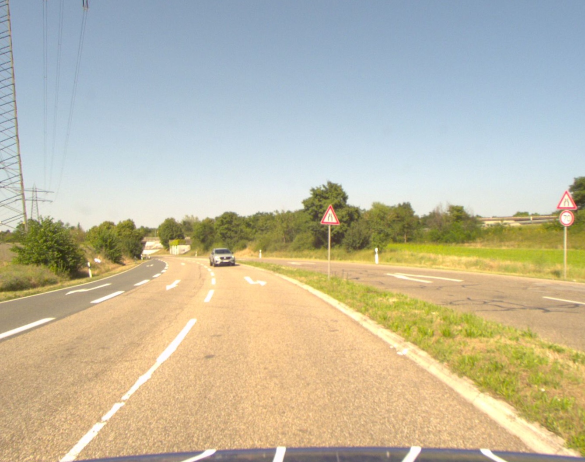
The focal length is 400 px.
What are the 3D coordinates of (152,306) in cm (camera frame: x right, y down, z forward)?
(-417, 223, 1159)

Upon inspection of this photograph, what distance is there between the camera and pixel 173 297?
45.0 ft

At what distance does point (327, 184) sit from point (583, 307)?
39.9m

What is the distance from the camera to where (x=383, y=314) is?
8123mm

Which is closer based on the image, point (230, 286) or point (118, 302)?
point (118, 302)

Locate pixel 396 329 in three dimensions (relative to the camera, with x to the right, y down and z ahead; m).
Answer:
(1.72, 1.65, 6.62)

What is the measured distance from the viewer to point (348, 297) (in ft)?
35.6

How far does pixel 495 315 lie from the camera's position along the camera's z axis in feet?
28.3

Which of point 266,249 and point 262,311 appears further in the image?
point 266,249

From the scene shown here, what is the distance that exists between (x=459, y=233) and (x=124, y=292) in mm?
59327

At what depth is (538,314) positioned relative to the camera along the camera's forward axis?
8651mm

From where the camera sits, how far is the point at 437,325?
22.9ft

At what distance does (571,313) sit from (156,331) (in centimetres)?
882

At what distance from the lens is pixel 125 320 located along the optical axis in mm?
9377

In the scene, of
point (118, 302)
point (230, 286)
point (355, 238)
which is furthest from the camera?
point (355, 238)

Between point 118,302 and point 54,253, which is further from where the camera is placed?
point 54,253

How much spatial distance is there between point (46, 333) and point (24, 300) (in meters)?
7.57

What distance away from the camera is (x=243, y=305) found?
37.0 feet

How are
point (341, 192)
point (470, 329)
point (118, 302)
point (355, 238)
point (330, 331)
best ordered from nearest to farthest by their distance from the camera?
point (470, 329), point (330, 331), point (118, 302), point (355, 238), point (341, 192)

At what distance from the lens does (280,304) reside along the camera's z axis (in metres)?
11.0

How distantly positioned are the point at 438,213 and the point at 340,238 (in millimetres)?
28126

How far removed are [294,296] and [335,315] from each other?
3859mm

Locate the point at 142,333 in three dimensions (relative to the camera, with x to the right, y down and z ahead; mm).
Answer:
(-3040, 2063, 7852)
